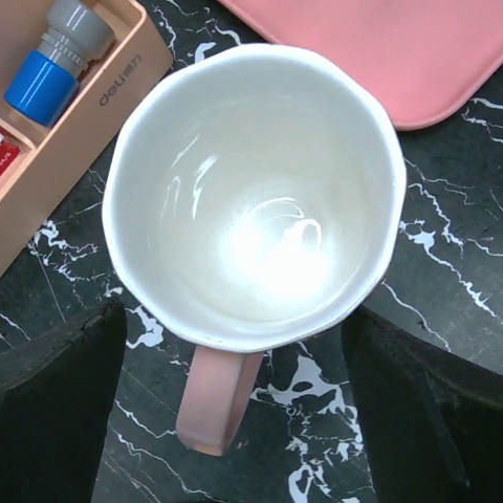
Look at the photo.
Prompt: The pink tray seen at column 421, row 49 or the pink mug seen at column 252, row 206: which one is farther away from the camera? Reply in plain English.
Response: It's the pink tray.

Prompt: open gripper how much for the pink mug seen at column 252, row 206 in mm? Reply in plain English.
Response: I'd estimate 76 mm.

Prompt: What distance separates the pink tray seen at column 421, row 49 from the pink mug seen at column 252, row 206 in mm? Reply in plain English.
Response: That's roughly 146 mm.

